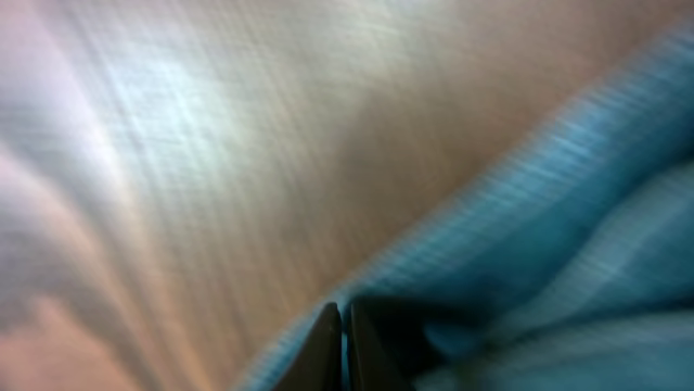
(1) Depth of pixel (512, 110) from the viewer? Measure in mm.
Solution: 90
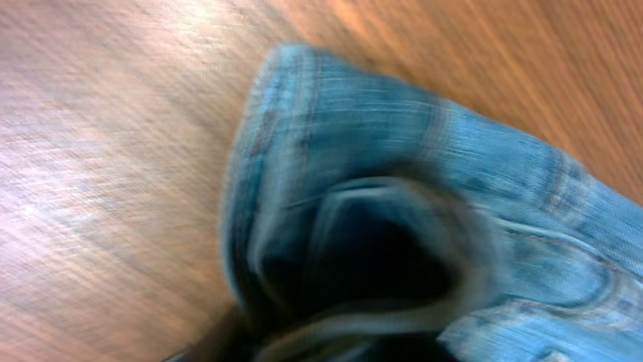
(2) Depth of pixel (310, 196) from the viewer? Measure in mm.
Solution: 85
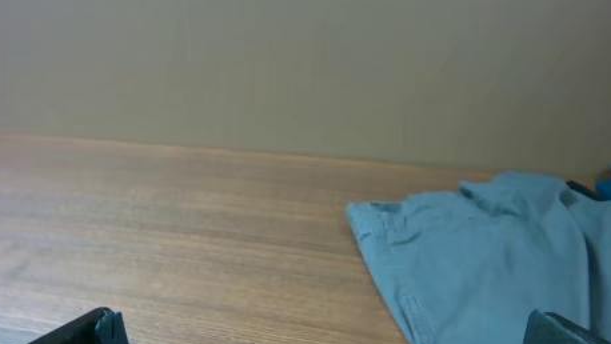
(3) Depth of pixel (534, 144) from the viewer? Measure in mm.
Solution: 568
